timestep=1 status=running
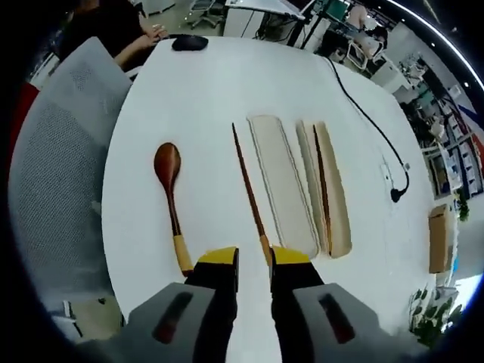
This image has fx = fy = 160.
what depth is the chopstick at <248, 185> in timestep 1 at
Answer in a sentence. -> The chopstick at <248, 185> in timestep 1 appears at a camera distance of 0.218m.
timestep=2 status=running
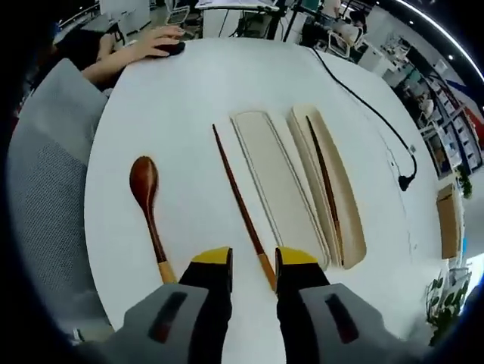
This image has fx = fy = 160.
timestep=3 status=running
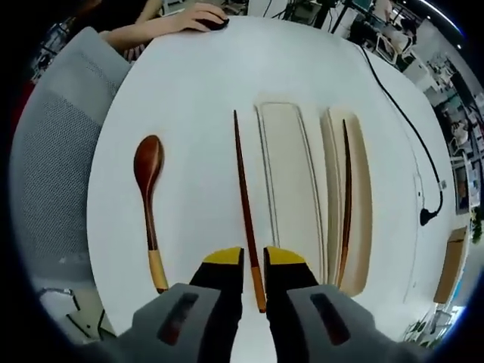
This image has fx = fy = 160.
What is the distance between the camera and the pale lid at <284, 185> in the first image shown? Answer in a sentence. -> The scene depth at the pale lid at <284, 185> in the first image shown is 0.227m.
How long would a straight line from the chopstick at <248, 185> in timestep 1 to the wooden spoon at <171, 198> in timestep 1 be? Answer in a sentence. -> Measured in 3D, the distance from the chopstick at <248, 185> in timestep 1 to the wooden spoon at <171, 198> in timestep 1 is 0.105m.
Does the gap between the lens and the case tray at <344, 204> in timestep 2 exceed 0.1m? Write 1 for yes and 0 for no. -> 1
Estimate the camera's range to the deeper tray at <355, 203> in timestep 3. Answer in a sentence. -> Looking through the camera, the deeper tray at <355, 203> in timestep 3 is about 0.155m away.
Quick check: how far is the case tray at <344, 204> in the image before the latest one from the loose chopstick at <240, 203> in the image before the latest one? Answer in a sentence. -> The 3D distance between the case tray at <344, 204> in the image before the latest one and the loose chopstick at <240, 203> in the image before the latest one comes to 0.135m.
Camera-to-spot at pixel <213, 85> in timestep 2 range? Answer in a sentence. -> The scene depth at the spot at pixel <213, 85> in timestep 2 is 0.244m.
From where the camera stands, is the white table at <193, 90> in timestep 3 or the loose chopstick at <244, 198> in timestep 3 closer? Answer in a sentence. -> When the white table at <193, 90> in timestep 3 and the loose chopstick at <244, 198> in timestep 3 are compared by distance to the camera, the closer is the loose chopstick.
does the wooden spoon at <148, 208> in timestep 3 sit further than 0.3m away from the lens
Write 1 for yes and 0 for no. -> 0
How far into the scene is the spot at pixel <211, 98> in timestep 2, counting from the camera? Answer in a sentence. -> The estimated depth of the spot at pixel <211, 98> in timestep 2 from the camera is 0.231m.
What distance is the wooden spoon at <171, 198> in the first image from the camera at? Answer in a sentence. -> The distance between the camera and the wooden spoon at <171, 198> in the first image comes out to 0.187m.
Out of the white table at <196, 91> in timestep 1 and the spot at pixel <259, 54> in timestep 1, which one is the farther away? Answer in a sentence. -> Between the white table at <196, 91> in timestep 1 and the spot at pixel <259, 54> in timestep 1, the more distant from the lens is the spot at pixel <259, 54> in timestep 1.
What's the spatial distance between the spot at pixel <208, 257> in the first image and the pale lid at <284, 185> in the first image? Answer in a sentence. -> The pale lid at <284, 185> in the first image lies at a distance from the spot at pixel <208, 257> in the first image of about 0.163m.
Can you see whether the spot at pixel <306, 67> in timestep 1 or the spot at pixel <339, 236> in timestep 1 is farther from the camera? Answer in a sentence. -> Seen from the camera, of the spot at pixel <306, 67> in timestep 1 and the spot at pixel <339, 236> in timestep 1 the further one is the spot at pixel <306, 67> in timestep 1.
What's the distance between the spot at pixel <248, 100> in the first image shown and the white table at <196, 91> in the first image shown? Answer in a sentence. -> From the spot at pixel <248, 100> in the first image shown to the white table at <196, 91> in the first image shown it is 0.098m.
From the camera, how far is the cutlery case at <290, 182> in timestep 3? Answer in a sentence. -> From where the picture was taken, the cutlery case at <290, 182> in timestep 3 is about 0.166m away.
